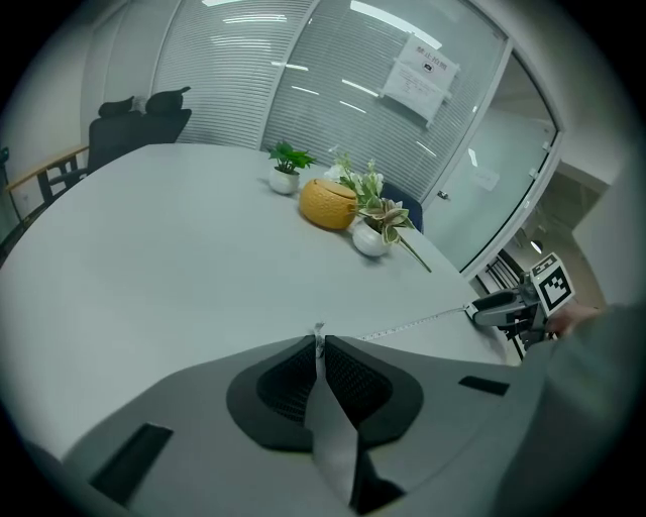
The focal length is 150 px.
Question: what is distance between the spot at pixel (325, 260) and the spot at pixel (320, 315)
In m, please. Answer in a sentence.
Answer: I get 0.076 m.

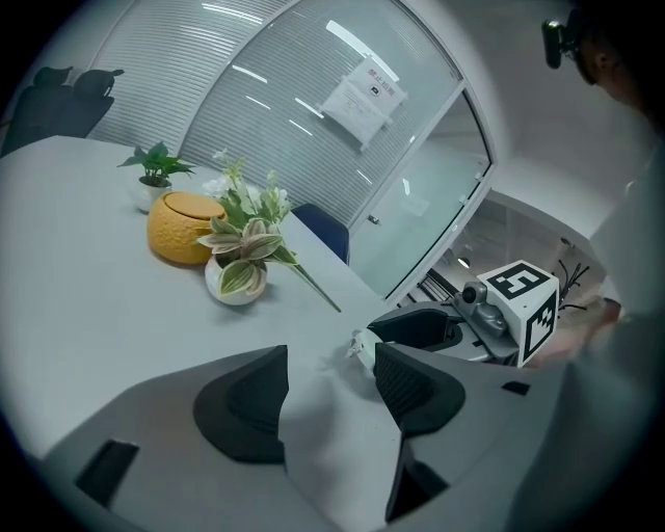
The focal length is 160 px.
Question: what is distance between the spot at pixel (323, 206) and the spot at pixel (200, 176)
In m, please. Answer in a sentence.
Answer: I get 0.663 m.

